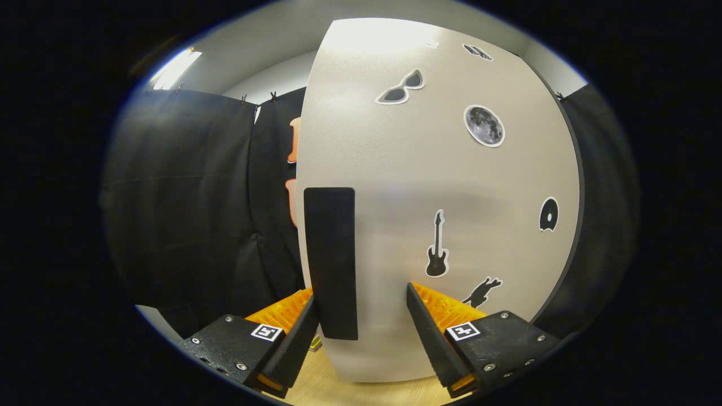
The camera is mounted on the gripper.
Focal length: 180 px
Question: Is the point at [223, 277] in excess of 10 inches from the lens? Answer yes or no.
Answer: Yes.

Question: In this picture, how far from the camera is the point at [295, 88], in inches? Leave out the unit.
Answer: 32.5

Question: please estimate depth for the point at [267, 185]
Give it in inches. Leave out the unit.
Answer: 34.1

